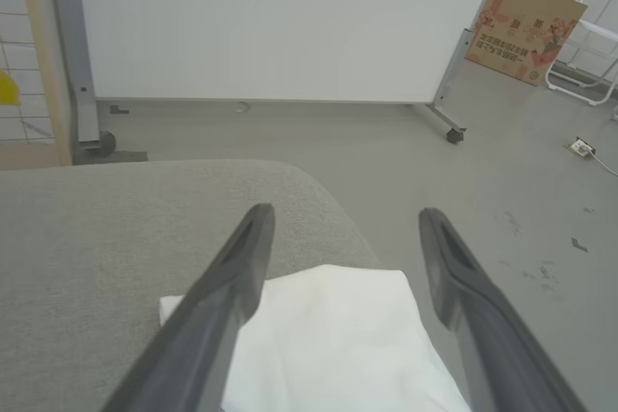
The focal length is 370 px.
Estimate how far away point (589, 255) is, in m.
1.072
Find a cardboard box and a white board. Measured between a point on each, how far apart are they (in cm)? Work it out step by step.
Cardboard box: pixel (525, 27), depth ≈ 204.5 cm
White board: pixel (272, 4), depth ≈ 92.8 cm
Offset in the image plane ≈ 130.3 cm
Depth offset = 204.5 - 92.8 = 111.7 cm
Straight-line distance = √(offset in the image plane² + depth offset²) = √(130.3² + 111.7²) = 171.6 cm
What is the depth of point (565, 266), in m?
1.009
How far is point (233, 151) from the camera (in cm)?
101.8
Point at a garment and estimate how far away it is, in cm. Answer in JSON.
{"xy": [332, 354], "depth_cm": 24.7}
